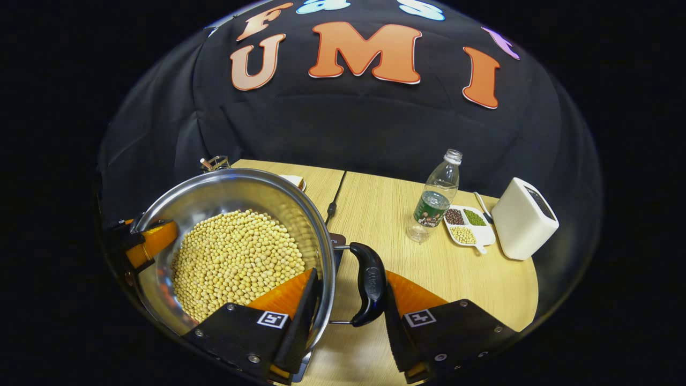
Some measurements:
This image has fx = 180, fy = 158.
the spot at pixel (283, 317)-the spot at pixel (281, 295) closer to camera	the spot at pixel (283, 317)
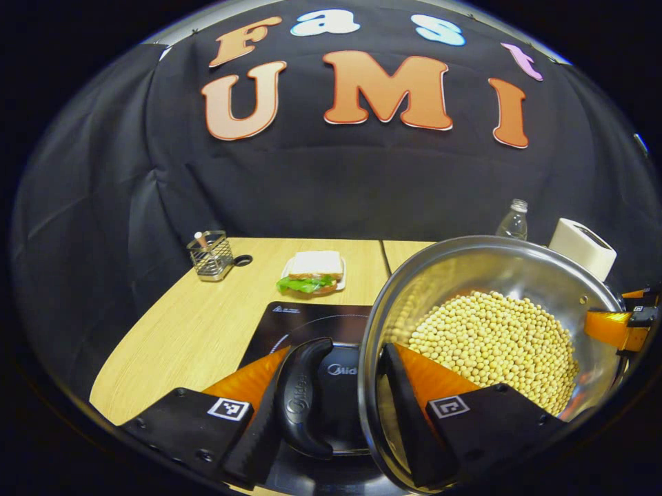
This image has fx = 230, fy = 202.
the spot at pixel (432, 229)-the spot at pixel (463, 318) closer to camera	the spot at pixel (463, 318)
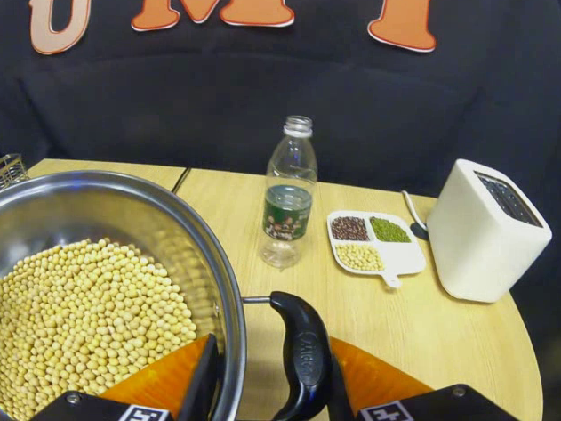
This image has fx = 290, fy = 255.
the spot at pixel (433, 409)-the spot at pixel (18, 236) closer to camera	the spot at pixel (433, 409)
